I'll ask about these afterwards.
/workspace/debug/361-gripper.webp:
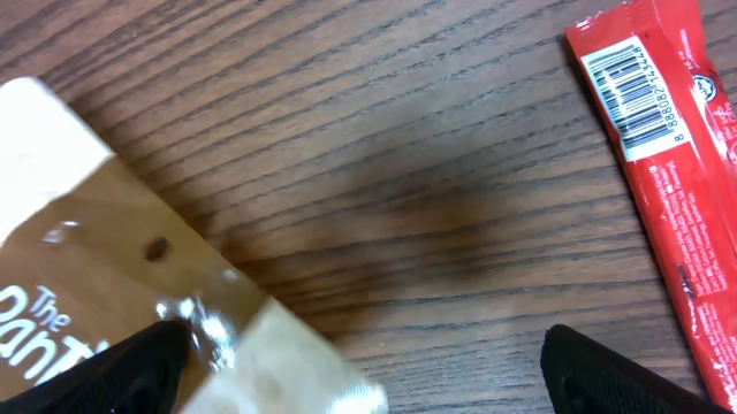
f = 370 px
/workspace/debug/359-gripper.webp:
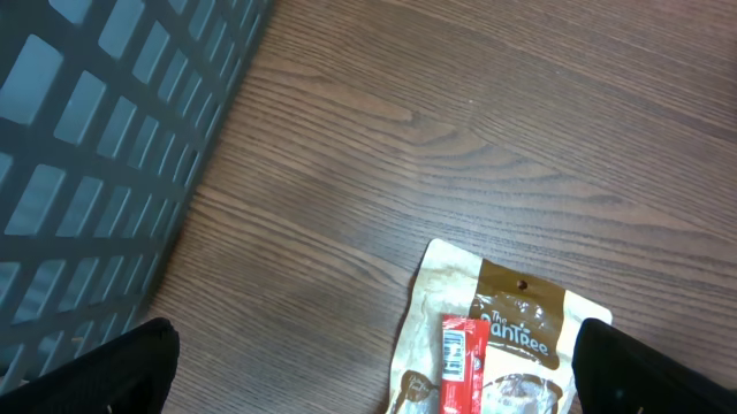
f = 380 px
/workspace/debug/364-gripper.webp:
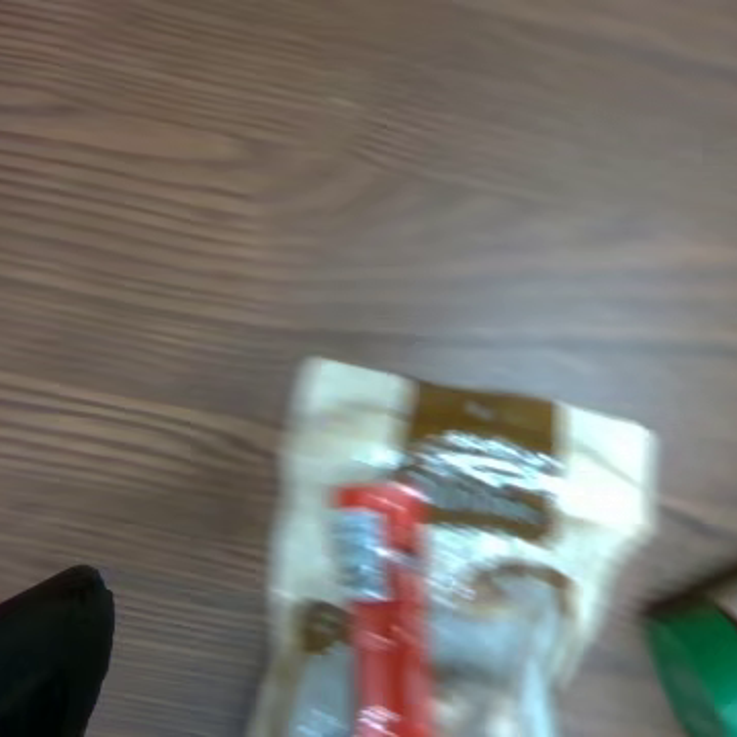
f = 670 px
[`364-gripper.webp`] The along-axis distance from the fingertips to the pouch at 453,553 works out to 0.132 meters.
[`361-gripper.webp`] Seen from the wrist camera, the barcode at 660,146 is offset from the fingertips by 0.082 meters to the right.
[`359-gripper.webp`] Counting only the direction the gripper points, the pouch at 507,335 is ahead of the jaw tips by 0.129 meters.
